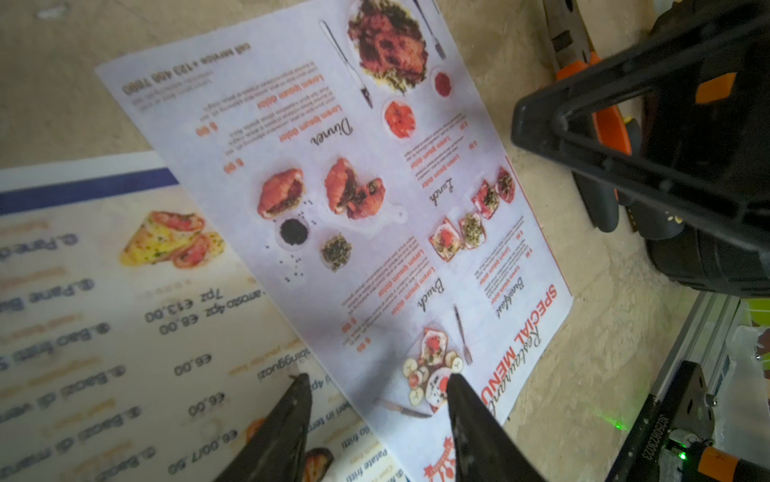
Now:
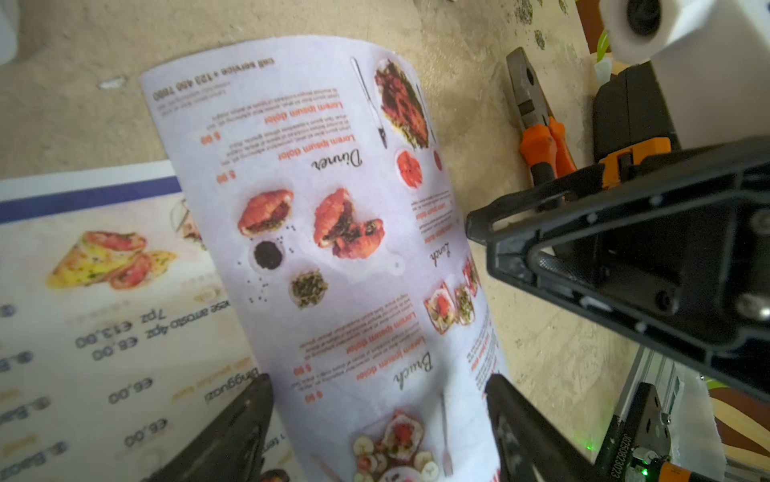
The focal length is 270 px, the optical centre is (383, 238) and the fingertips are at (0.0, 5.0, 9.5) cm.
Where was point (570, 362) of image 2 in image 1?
[601, 337]
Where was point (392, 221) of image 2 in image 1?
[389, 177]
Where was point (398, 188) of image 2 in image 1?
[389, 144]
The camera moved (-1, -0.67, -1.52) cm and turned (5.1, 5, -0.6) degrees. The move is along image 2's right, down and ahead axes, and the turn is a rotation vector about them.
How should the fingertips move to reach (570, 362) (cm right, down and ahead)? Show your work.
Same point in image 1: (601, 337)
Lens distortion: small
With the camera's turn undone = (601, 337) rotated by (-5.1, -5, 0.6) degrees = (570, 360)
Shift in y = 360 - 362 = -2 px, too small to triangulate
Estimated depth ≈ 21.8 cm
Right of the camera ≈ 15.1 cm
Down from the camera ≈ 9.4 cm
From the fingertips = (right, down, depth) - fingertips = (15.1, 9.4, 21.8) - (0.0, 5.0, 9.5) = (15.1, 4.4, 12.3) cm
Would the fingertips close on that exact spot? no
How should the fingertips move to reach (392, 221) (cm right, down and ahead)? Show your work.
Same point in image 1: (389, 177)
Lens distortion: small
With the camera's turn undone = (389, 177) rotated by (-5.1, -5, 0.6) degrees = (366, 202)
Shift in x = 366 - 392 = -26 px
Pixels from centre = 366 - 383 = -17 px
Depth = (focal length × move right - pixels from centre × move ahead) / shift = (270 × (-1) - (-17) × (-1.52)) / (-26) = (-270 - 25.84) / (-26) = -295.84 / (-26) = 11.4 cm
Right of the camera = (x - centre x) × depth / focal length = (392 - 383) × 11.4 / 270 = 0.4 cm
Down from the camera = (y - centre y) × depth / focal length = (221 - 238) × 11.4 / 270 = -0.7 cm
From the fingertips = (right, down, depth) - fingertips = (0.4, -0.7, 11.4) - (0.0, 5.0, 9.5) = (0.4, -5.7, 1.9) cm
Would the fingertips close on that exact spot? no
